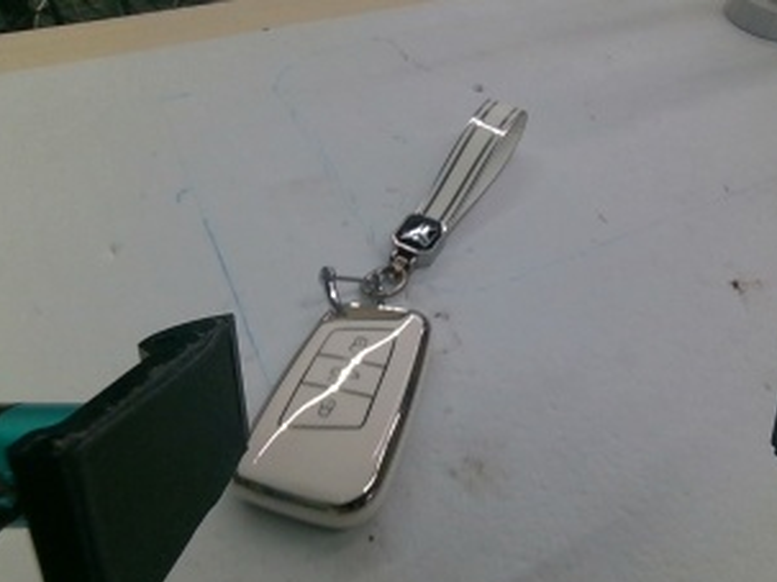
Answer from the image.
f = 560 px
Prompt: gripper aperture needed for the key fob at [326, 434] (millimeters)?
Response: 39 mm

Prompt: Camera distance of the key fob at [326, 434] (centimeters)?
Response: 14.6 cm

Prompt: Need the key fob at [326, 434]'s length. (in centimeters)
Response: 6.6 cm

